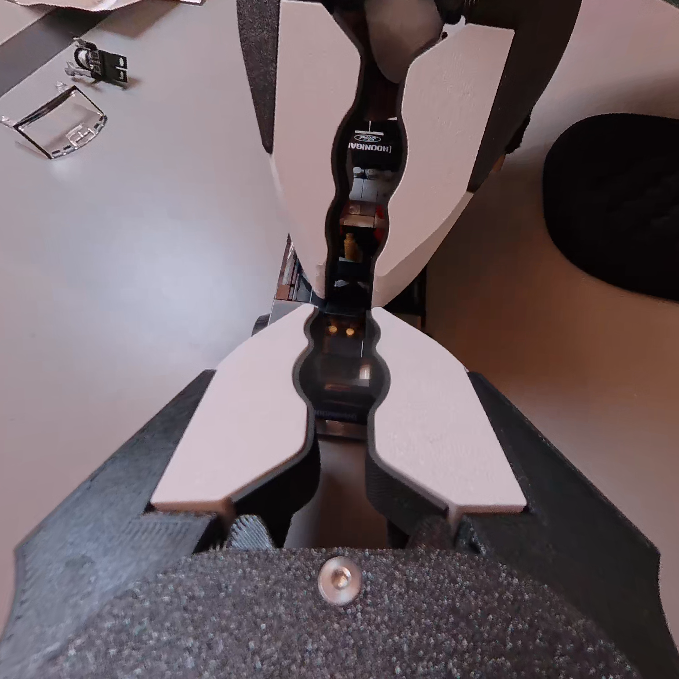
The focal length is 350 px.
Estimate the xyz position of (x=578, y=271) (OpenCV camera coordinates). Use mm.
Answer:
(133, -38, 193)

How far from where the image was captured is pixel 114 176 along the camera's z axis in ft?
0.73

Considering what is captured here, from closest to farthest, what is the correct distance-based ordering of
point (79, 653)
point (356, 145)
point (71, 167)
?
point (79, 653) → point (356, 145) → point (71, 167)

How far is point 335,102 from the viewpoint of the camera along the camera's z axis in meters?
0.11

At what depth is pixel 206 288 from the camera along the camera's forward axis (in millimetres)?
190

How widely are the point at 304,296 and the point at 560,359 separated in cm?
12.8

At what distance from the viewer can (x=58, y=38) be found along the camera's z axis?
11.13 inches

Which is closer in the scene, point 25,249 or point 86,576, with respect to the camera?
point 86,576

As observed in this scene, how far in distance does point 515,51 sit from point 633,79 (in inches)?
10.65

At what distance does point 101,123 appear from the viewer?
0.789 feet

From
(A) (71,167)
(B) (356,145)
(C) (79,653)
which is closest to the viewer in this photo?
(C) (79,653)

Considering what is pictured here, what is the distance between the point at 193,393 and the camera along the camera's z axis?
3.39 inches

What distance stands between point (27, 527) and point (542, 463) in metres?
0.19

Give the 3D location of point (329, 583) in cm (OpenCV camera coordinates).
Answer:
(-0.1, 3.5, 5.1)

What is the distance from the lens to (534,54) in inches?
3.69

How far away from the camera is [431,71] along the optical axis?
10.0 cm

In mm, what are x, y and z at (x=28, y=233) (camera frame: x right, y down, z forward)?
(-175, -61, 205)

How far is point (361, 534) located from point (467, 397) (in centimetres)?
8.8

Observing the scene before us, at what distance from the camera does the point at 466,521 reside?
61mm

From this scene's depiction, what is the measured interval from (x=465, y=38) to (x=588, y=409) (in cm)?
15.6

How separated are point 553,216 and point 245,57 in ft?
0.58
